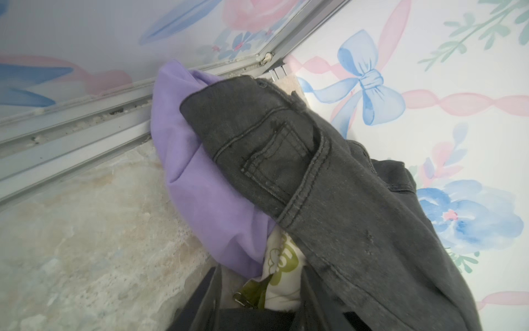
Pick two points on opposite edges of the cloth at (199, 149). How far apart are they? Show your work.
Actual span: about 19.9 cm
Opposite edges: (167, 63), (247, 278)
Span in the image = sqrt((247 - 167)^2 + (278 - 63)^2) = 229 px
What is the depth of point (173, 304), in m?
0.138
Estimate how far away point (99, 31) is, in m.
0.115
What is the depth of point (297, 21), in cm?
28.6
